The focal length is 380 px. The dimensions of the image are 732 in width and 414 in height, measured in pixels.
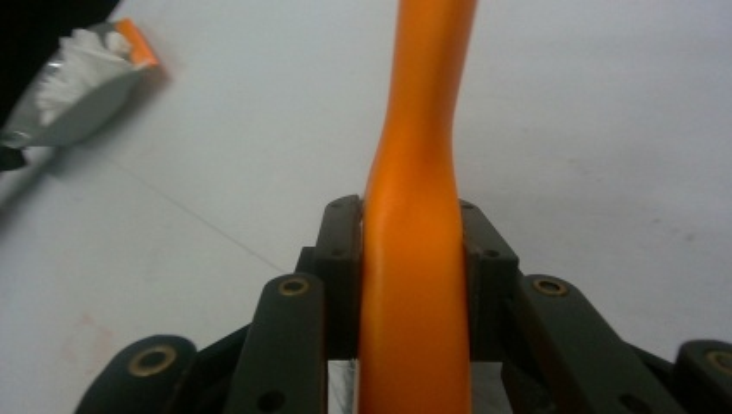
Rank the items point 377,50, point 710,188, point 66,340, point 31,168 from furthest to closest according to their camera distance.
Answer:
point 31,168, point 66,340, point 377,50, point 710,188

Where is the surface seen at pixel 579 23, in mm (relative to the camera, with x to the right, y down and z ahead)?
(90, -77, 156)

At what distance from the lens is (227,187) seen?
0.221 m

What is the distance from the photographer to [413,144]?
0.095m

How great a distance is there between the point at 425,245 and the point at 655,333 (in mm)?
78

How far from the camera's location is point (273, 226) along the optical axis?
0.191 metres

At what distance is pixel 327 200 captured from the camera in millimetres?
181

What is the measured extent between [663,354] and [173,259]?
8.90 inches

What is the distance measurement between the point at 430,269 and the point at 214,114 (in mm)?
227

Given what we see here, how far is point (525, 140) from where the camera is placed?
5.78 inches

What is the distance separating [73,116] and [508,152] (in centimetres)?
36.3

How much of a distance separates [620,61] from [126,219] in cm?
29.3

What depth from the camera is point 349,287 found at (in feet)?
0.253

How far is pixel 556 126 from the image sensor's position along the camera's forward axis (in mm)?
143

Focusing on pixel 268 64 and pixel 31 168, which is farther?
pixel 31 168

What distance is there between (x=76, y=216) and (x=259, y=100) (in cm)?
18.4

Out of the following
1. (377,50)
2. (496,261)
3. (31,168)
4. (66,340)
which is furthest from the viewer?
(31,168)

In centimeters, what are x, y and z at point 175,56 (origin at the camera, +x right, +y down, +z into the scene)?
(-16.5, -13.1, 32.3)

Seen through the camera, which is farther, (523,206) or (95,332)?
(95,332)

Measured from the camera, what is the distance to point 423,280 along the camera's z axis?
7.8 cm

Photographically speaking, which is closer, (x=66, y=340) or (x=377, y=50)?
(x=377, y=50)

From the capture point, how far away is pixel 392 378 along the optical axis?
69 mm

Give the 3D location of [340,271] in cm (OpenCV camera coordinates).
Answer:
(-0.5, 1.3, 7.7)
